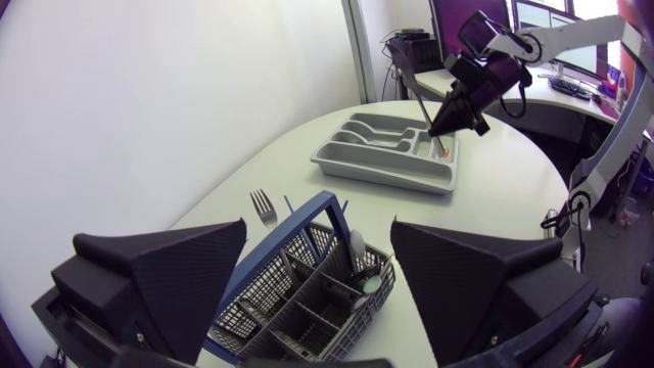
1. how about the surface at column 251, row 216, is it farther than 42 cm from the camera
yes
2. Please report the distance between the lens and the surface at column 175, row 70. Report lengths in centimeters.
52.3 cm.
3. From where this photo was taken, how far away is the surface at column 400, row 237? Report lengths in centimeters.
Depth: 9.3 cm.
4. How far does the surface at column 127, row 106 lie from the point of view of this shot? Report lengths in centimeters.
That's 43.2 cm.
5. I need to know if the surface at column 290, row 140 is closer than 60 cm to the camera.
no
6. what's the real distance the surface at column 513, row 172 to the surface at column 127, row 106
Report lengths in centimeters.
Somewhere around 100.8 cm.
